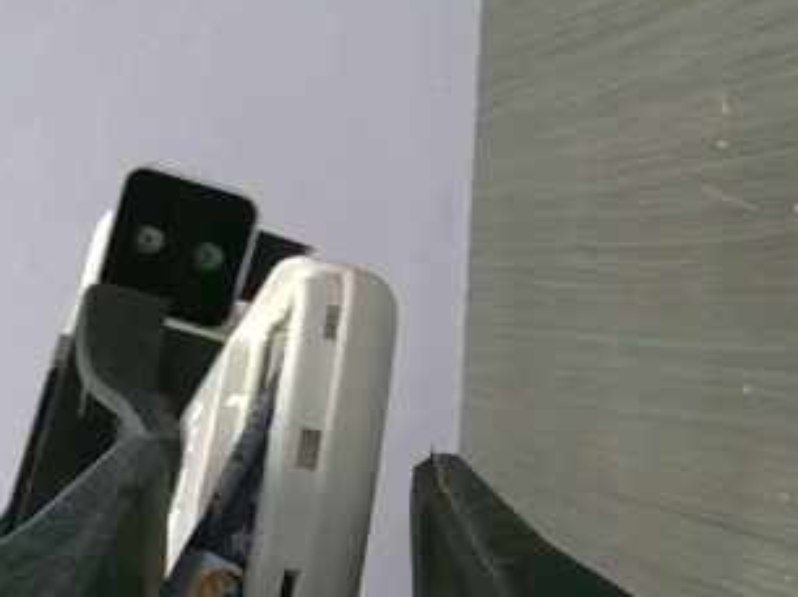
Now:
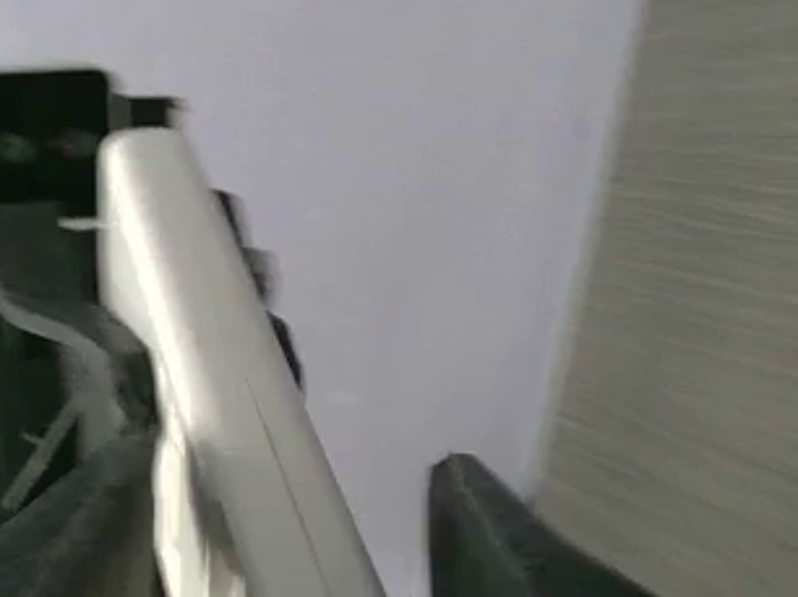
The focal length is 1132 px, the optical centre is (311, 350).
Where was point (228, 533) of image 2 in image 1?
moved
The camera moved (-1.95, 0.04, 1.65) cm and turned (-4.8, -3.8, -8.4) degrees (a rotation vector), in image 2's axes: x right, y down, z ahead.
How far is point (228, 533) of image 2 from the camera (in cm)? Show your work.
Same point in image 1: it moved, so can't triangulate
Estimated depth ≈ 13.7 cm
